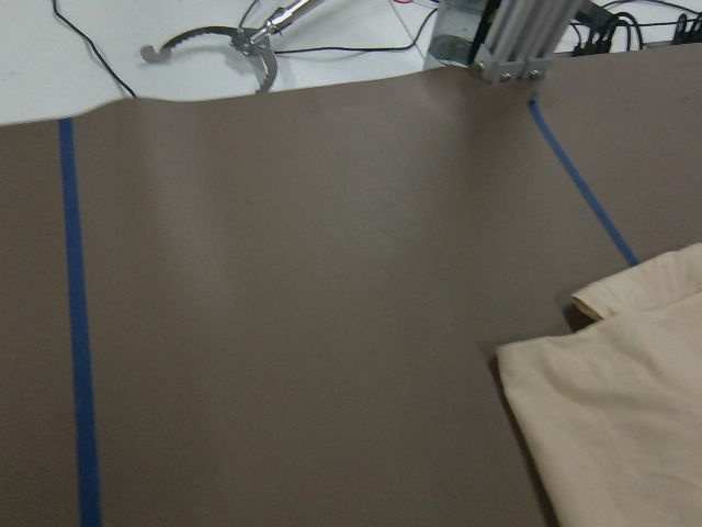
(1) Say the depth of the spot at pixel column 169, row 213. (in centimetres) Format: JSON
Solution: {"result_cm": 36.7}
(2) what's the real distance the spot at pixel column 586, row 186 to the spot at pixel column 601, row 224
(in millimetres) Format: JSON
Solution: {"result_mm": 40}
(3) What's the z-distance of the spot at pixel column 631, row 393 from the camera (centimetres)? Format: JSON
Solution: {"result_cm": 34.2}
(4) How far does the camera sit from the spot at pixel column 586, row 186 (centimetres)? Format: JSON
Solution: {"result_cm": 43.8}
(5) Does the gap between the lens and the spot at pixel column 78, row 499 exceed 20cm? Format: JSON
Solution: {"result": true}
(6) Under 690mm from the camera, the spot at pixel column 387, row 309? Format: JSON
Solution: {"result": true}
